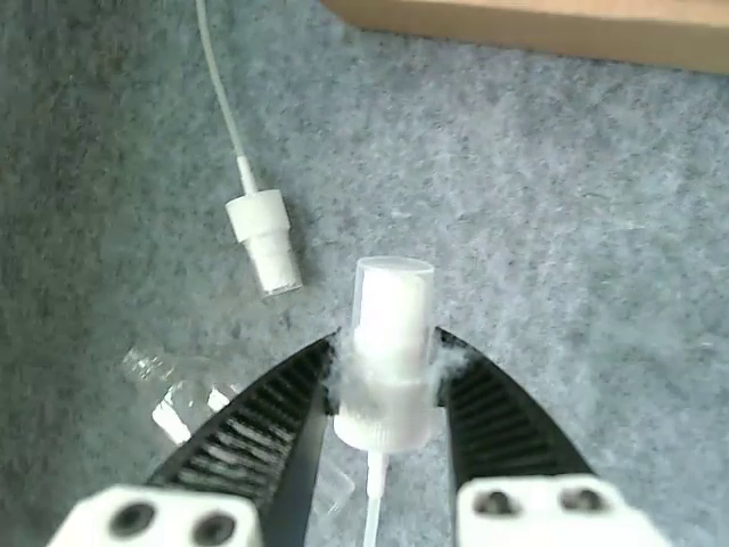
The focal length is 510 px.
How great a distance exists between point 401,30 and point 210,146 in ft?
0.332

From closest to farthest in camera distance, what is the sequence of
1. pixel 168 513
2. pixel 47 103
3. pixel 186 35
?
pixel 168 513, pixel 186 35, pixel 47 103

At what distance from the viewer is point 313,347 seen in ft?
0.427

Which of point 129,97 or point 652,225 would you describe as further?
point 129,97

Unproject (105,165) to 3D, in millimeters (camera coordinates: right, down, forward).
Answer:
(-131, -55, 261)

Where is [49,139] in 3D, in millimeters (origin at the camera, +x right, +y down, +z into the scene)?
(-167, -71, 273)

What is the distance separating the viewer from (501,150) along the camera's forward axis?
192 millimetres

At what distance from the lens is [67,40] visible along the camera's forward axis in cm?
26.4

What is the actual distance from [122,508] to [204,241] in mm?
179

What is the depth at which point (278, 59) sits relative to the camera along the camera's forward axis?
0.731ft

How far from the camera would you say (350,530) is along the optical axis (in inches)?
8.86

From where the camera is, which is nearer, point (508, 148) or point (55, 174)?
point (508, 148)

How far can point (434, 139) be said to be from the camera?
0.658 feet

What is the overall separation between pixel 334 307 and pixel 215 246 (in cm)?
6.6

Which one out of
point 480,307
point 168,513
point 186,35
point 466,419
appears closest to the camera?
point 168,513

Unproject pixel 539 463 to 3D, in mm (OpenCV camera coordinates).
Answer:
(29, 32, 87)

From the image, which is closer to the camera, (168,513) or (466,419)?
(168,513)

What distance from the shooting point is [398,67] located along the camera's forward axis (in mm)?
204

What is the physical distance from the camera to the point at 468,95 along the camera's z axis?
0.195 m

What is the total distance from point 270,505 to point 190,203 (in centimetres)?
19.1

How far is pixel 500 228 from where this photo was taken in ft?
0.635

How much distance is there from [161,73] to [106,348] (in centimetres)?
14.1

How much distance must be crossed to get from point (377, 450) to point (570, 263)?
0.106 meters
